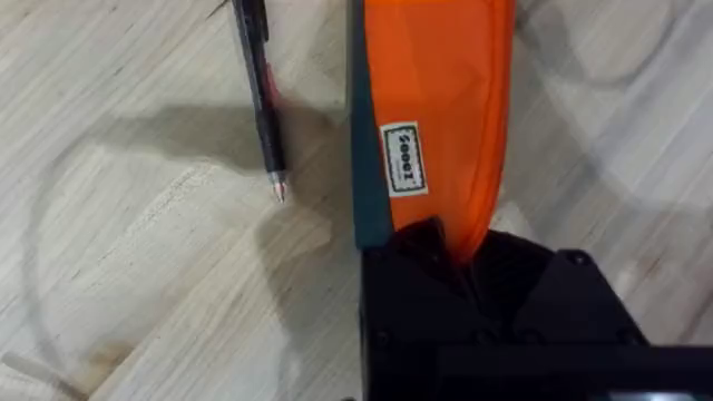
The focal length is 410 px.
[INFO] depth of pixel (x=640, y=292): 30.5 cm
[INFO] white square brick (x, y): can't see any white square brick
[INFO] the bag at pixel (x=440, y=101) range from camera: 17.9 cm
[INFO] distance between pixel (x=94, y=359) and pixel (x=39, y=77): 14.7 cm
